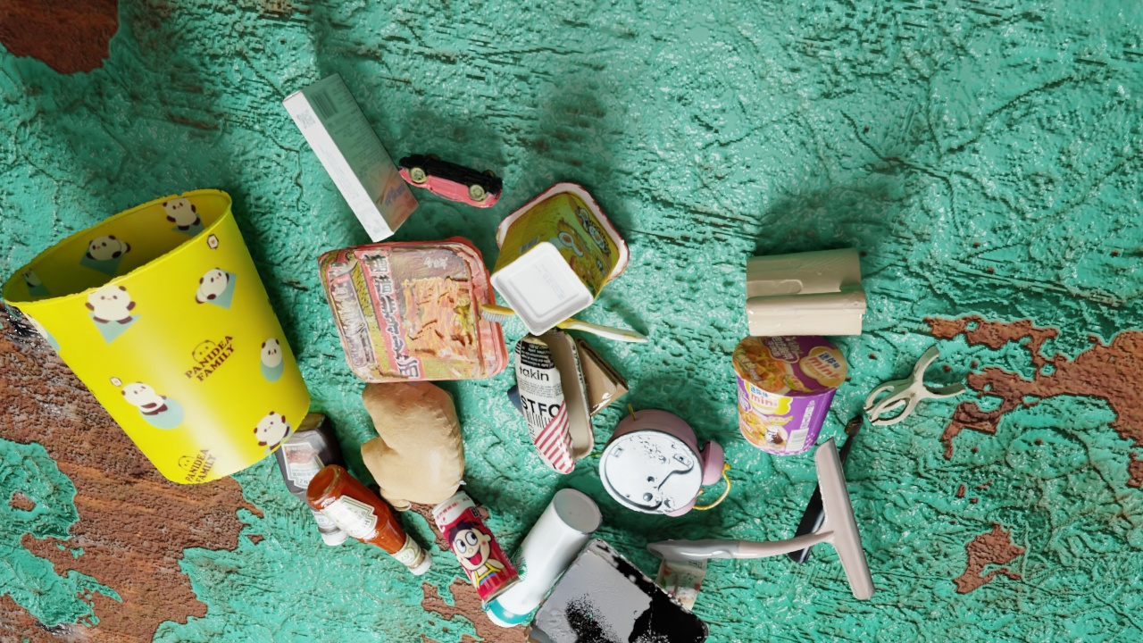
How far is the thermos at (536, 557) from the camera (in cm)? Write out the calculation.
Edge pixels: (587, 495), (497, 624)
True span across the view ≈ 20.1 cm
Span in the image = √((587 − 497)² + (624 − 495)²) = 157 px
Focal length ≈ 820 px
Distance = focal length × true span / span in the image = 820 × 20.1 / 157 = 105.0 cm
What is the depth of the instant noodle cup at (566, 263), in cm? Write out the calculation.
Edge pixels: (483, 310), (601, 207)
True span across the view ≈ 15.4 cm
Span in the image = √((601 − 483)² + (310 − 207)²) = 157 px
Distance = focal length × true span / span in the image = 820 × 15.4 / 157 = 80.4 cm
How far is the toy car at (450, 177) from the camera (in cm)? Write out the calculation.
Edge pixels: (398, 164), (501, 193)
True span across the view ≈ 10.8 cm
Span in the image = √((501 − 398)² + (193 − 164)²) = 107 px
Distance = focal length × true span / span in the image = 820 × 10.8 / 107 = 82.8 cm
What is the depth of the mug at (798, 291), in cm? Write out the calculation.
Edge pixels: (746, 291), (864, 291)
True span across the view ≈ 11.1 cm
Span in the image = 864 − 746 = 118 px
Distance = focal length × true span / span in the image = 820 × 11.1 / 118 = 77.1 cm
